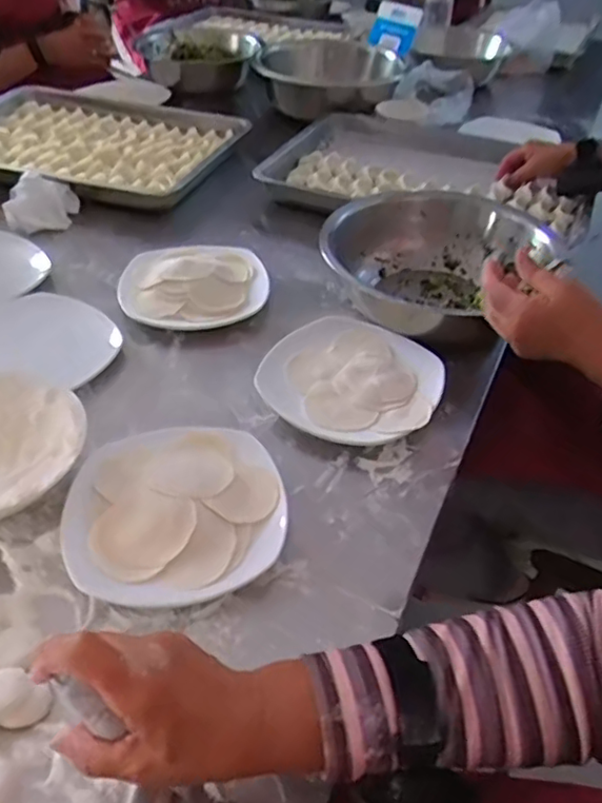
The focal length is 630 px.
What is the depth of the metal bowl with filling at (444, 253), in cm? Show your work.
Edge pixels: (325, 221), (558, 260)
True size ~ 29.7 cm
Size in pixels = sqrt((558 - 325)**2 + (260 - 221)**2) = 236 px
Distance from the camera = focal length * true size / size in pixels = 630 * 29.7 / 236 = 79.3 cm
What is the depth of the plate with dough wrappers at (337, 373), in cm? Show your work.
Edge pixels: (254, 380), (445, 380)
True size ~ 20.8 cm
Size in pixels = 445 - 254 = 191 px
Distance from the camera = focal length * true size / size in pixels = 630 * 20.8 / 191 = 68.6 cm
